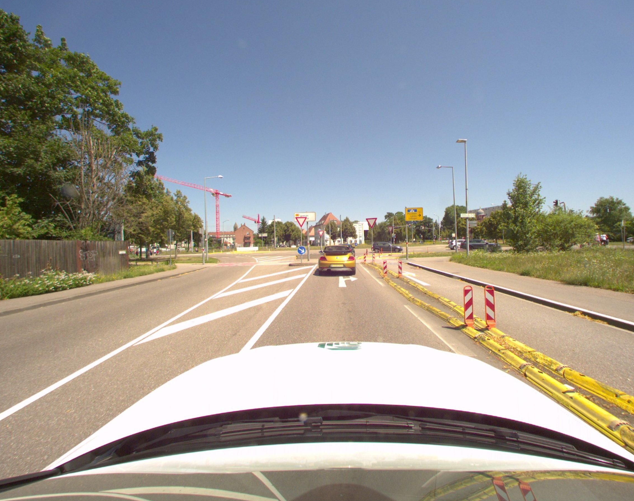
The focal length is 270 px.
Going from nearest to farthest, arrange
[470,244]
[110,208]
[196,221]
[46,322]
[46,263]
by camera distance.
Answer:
[46,322], [46,263], [110,208], [470,244], [196,221]

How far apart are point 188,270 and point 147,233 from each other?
81.3 feet

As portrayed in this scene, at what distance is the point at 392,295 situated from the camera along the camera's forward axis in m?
7.63

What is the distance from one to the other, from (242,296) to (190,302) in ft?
4.61

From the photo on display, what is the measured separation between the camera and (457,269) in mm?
12630

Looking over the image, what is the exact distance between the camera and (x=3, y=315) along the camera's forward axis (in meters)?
7.81

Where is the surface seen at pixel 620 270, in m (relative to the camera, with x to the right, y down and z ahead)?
(10.35, 0.68, 8.47)

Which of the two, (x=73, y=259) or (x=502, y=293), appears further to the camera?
(x=73, y=259)

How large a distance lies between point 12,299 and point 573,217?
30.7m

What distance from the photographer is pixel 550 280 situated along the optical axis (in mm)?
8532

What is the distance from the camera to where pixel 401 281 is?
1055 cm

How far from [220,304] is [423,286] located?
6.53 m

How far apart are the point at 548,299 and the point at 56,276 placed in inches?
666

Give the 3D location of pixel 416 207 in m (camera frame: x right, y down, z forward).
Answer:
(8.53, -3.58, 22.34)

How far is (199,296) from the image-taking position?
350 inches

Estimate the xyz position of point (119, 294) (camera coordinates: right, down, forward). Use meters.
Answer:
(-7.27, 1.57, 10.66)

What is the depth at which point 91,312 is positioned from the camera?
753 centimetres

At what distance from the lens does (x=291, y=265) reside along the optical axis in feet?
61.4

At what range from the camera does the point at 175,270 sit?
20.1m

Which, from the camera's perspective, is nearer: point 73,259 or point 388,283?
point 388,283

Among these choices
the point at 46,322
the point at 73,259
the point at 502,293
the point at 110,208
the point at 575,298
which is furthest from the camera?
the point at 110,208

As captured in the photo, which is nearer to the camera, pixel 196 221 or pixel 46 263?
pixel 46 263

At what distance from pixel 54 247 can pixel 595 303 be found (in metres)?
18.4
